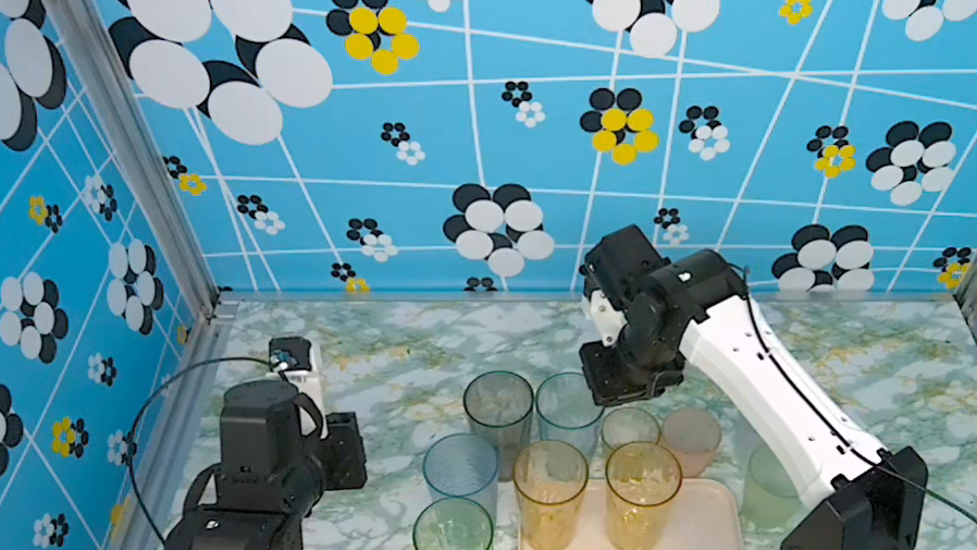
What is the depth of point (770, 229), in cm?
118.6
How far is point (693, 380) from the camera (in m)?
1.131
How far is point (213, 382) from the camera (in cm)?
113.5
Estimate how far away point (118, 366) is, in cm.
103.6
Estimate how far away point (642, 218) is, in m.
1.169
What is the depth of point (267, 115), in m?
1.035
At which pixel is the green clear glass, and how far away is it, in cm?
(452, 538), 90.8 cm
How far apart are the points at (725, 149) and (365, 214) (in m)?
0.516
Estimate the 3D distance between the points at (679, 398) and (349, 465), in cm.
52.7
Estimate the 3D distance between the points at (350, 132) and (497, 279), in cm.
32.1
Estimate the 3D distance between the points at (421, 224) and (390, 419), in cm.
29.6
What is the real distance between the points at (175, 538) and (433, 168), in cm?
66.5
